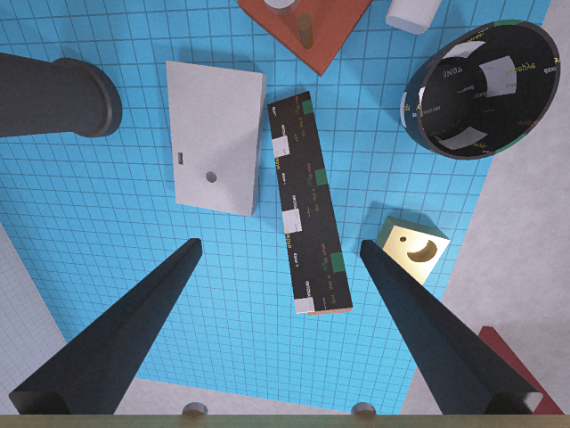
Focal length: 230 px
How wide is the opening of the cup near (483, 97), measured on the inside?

3.6 inches

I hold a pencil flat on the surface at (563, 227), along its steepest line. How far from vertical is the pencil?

90 degrees

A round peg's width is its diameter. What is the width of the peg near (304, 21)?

0.4 inches

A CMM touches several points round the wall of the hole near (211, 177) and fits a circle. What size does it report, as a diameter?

0.6 inches

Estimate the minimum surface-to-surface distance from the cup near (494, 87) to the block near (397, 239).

3.7 inches

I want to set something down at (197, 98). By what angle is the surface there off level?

0 degrees

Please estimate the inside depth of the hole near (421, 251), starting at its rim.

0.5 inches

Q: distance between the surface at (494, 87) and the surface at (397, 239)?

7.0 inches

